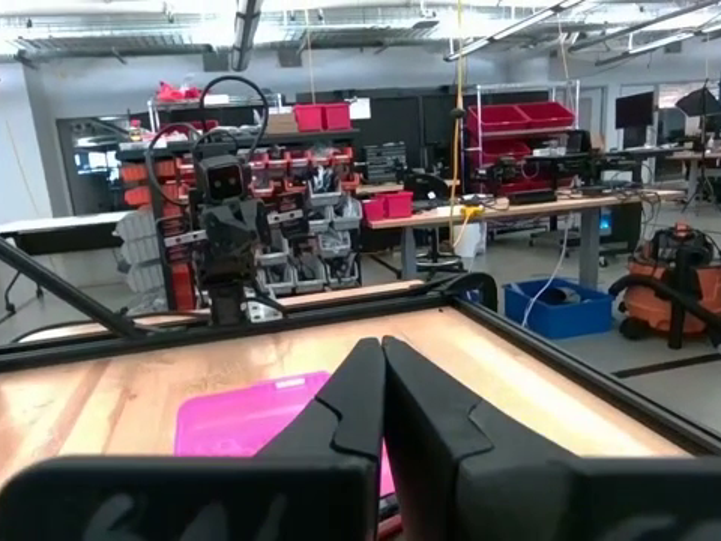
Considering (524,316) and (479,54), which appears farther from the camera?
(479,54)

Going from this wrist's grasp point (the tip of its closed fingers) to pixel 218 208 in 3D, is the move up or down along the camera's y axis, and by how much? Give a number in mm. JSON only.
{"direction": "up", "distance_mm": 92}

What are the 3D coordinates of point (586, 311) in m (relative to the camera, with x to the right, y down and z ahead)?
(1.207, 0.222, 2.677)

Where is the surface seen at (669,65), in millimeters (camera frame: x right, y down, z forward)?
(3213, -2142, 5254)

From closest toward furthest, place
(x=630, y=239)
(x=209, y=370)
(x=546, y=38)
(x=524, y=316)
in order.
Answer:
(x=209, y=370), (x=524, y=316), (x=630, y=239), (x=546, y=38)

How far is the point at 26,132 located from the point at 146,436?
5.260 meters

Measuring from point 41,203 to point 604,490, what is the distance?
5638 mm

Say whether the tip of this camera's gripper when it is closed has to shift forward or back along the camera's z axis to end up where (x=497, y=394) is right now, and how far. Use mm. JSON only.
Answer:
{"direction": "forward", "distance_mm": 405}

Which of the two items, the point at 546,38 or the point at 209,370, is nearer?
the point at 209,370

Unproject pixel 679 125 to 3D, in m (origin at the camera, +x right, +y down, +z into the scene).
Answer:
(3.211, -1.463, 5.082)

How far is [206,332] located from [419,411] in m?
0.698

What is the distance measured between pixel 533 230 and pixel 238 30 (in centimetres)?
333.0

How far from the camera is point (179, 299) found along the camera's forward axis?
8.384ft

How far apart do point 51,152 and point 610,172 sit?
196.07 inches

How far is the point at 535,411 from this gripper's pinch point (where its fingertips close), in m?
0.420

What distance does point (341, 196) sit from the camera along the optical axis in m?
2.307

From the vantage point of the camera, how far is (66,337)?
71.8 cm

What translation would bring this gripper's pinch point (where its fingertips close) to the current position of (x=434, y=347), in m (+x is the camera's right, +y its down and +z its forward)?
(0.092, 0.082, 0.535)

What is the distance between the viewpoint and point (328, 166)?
7.540 ft

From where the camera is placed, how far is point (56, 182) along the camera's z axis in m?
4.663

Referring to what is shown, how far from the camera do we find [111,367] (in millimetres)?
653

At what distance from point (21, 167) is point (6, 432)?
16.800 feet

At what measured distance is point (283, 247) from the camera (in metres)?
2.322

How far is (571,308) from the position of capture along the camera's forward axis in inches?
104.28

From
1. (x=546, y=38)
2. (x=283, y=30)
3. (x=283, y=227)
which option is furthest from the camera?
(x=546, y=38)

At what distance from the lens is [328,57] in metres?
4.827

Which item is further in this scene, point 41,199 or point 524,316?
point 41,199
